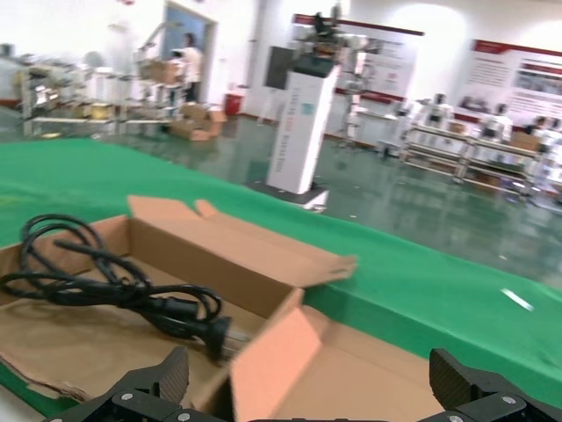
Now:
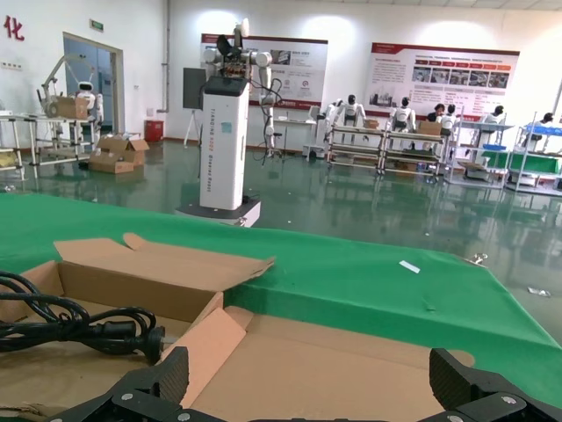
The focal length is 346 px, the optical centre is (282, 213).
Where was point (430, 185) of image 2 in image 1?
[512, 205]
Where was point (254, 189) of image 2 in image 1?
[322, 177]
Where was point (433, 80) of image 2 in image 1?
[539, 88]
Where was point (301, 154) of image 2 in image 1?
[374, 149]
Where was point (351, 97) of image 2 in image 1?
[439, 96]
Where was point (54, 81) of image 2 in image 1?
[152, 45]
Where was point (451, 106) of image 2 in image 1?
[554, 120]
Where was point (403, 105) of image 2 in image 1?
[497, 113]
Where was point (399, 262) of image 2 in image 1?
[502, 290]
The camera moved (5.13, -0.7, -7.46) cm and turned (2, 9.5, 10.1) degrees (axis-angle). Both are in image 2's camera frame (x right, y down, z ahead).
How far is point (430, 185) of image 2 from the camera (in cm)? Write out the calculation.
Match in image 1: (512, 205)
Lens distortion: small
Without the rotation = (512, 205) rotated by (-2, -9.5, -10.1) degrees = (433, 185)
Shift in x = 433 - 430 = 3 px, too small to triangulate
Estimated depth ≈ 540.8 cm
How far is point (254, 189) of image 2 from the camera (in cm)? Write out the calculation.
Match in image 1: (322, 177)
Lens distortion: small
Without the rotation = (322, 177) rotated by (-2, -9.5, -10.1) degrees = (259, 188)
Shift in x = 259 - 254 = 5 px, too small to triangulate
Estimated depth ≈ 442.9 cm
